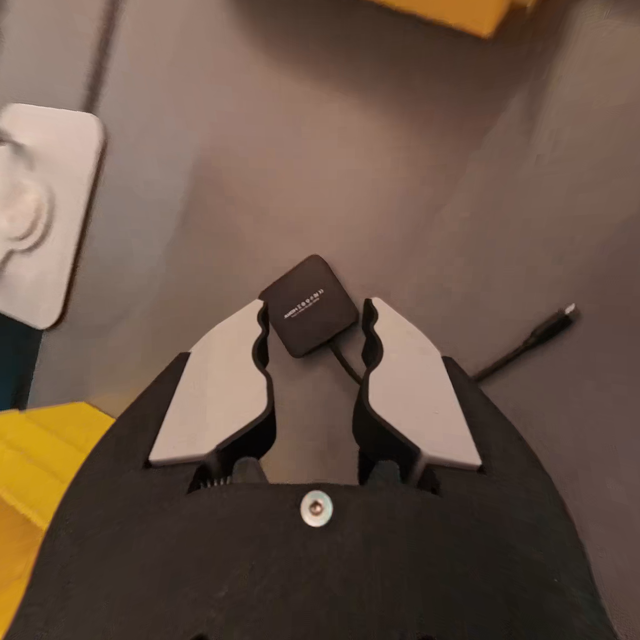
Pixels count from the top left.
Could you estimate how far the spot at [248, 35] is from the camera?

232 mm

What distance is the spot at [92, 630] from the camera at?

37 mm

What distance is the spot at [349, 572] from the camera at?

42 mm

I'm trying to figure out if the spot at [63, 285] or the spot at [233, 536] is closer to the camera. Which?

the spot at [233, 536]

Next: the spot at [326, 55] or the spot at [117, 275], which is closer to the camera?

the spot at [326, 55]

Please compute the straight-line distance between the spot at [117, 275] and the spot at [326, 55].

270 mm

